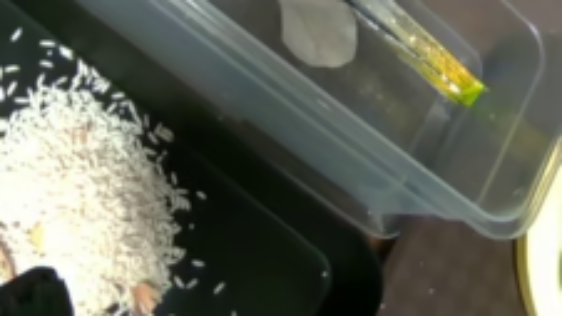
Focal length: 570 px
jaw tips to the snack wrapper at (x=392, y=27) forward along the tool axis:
22.5 centimeters.
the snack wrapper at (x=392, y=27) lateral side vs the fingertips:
Right.
